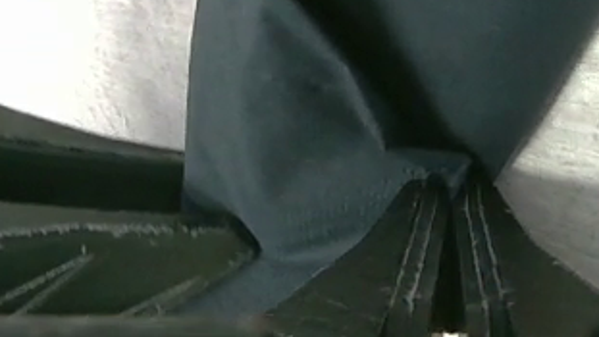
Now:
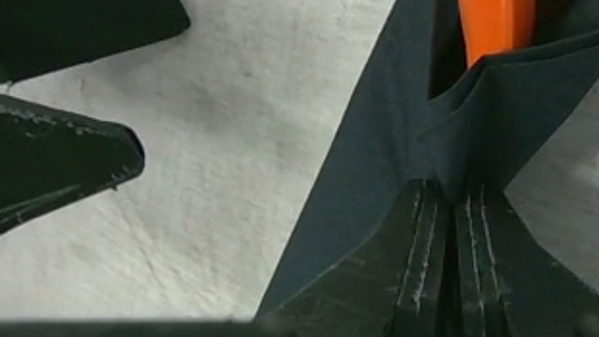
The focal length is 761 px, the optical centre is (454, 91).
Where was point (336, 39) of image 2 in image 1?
hidden
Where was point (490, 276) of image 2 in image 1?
on the gripper
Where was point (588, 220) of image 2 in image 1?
out of view
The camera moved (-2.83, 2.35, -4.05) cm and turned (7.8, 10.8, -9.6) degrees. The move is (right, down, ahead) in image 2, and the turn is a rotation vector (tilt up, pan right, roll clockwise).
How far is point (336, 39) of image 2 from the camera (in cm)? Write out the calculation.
In image 1: hidden, so can't triangulate
Depth by eye: about 20.4 cm
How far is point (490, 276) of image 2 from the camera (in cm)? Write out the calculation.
In image 1: it moves with the camera, so can't triangulate
Depth by eye: about 9.2 cm
